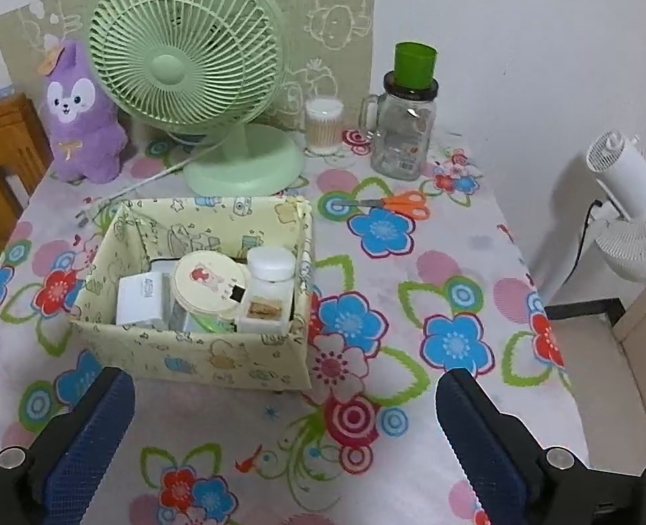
the camera and point column 574, row 422 more than 20 centimeters apart?
Yes.

What's the distance to point column 544, row 396 from the camera position? A rough figure will do.
Approximately 36 centimeters.

Tell me the distance from the viewpoint to point column 236, row 91. A rough figure will do.
Approximately 37 centimeters.

Please report the distance between the lens and point column 327, row 415. A rough figure will do.
Approximately 35 centimeters.

what depth is point column 439, row 150 at
A rough figure will do.
Approximately 62 centimeters.

hey which is further back, point column 89, row 521 or point column 251, row 109
Point column 251, row 109.

